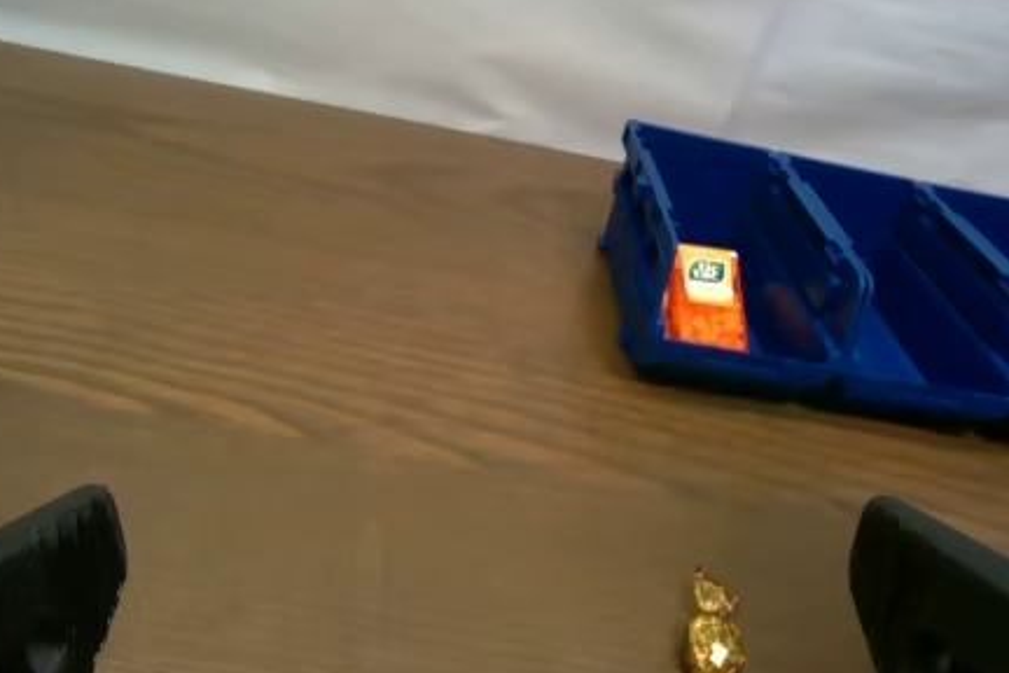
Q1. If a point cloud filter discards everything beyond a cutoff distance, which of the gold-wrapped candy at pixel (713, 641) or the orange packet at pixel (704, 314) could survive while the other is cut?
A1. the gold-wrapped candy

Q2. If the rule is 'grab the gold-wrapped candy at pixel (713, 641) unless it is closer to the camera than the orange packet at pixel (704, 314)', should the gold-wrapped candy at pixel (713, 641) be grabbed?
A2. no

